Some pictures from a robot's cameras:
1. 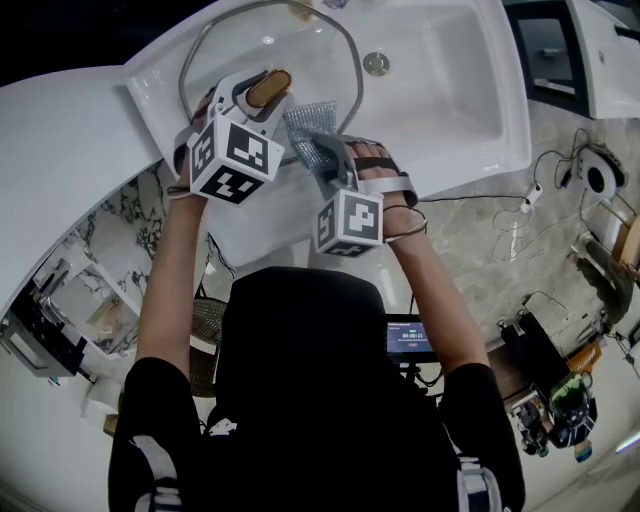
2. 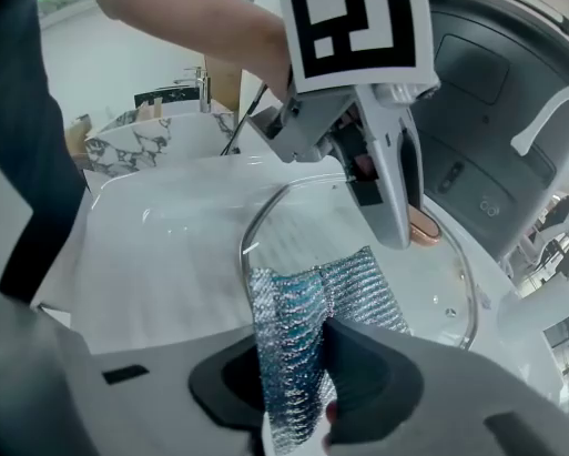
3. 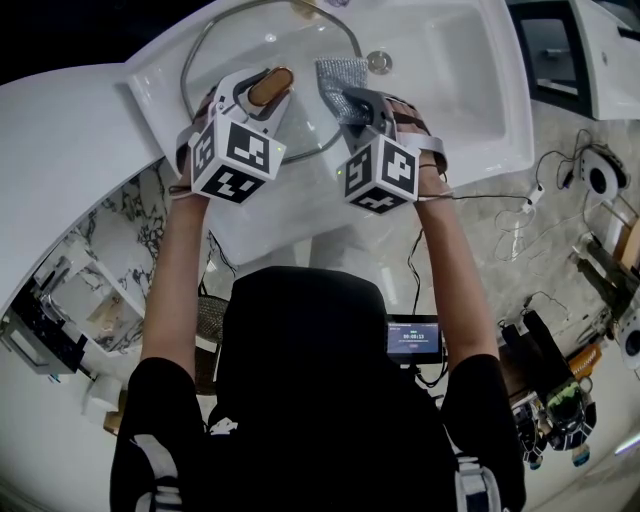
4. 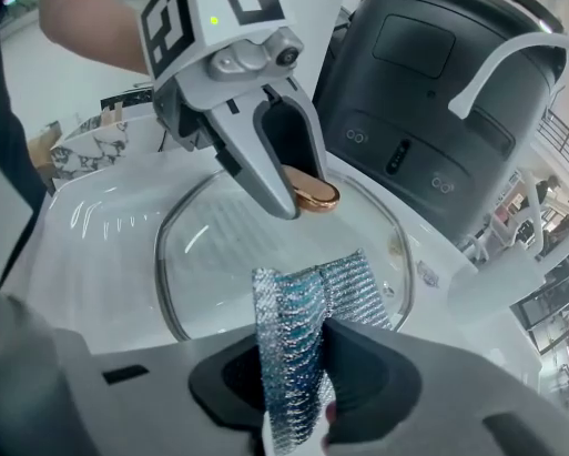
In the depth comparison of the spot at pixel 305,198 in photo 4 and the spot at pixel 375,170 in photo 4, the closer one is the spot at pixel 305,198 in photo 4.
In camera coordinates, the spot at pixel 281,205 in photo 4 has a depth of 126 mm.
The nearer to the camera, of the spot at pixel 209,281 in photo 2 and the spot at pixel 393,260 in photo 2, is the spot at pixel 209,281 in photo 2.
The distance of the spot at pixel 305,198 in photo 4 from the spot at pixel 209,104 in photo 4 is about 92 mm.
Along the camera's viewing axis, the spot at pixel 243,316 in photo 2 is 132 mm out.
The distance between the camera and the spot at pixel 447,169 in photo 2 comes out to 264 mm.
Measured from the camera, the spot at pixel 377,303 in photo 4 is 108 mm away.
